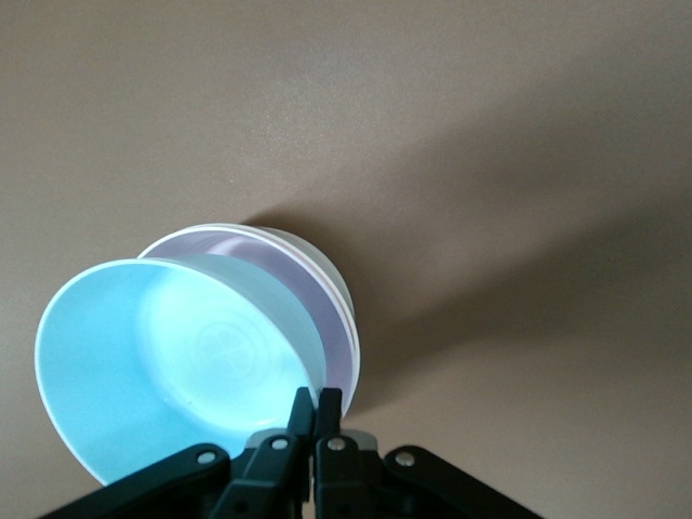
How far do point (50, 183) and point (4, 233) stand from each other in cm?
5.3

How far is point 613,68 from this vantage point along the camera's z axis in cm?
17.7

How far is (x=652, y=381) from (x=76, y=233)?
332 millimetres

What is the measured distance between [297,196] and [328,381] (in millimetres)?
98

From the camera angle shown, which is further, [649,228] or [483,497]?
[649,228]

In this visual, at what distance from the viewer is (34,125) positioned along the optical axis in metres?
0.241

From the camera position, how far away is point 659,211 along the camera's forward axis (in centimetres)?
18.8

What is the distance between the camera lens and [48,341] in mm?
157

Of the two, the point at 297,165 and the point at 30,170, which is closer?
the point at 297,165

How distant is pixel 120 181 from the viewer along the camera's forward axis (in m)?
0.239

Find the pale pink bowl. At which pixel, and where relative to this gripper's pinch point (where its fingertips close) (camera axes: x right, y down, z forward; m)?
(324, 314), offset (-0.002, -0.032, 0.055)

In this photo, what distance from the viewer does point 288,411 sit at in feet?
0.634

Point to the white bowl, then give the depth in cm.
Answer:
[330, 270], 22.0 cm

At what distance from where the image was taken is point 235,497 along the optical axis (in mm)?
89

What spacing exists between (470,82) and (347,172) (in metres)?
0.071

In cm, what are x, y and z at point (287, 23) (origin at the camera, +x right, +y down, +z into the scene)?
(-3.0, -11.4, 19.9)

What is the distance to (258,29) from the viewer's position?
7.98 inches

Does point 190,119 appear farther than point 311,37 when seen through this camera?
Yes

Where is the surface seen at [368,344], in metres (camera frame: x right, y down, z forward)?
(0.011, 0.047, 0.234)
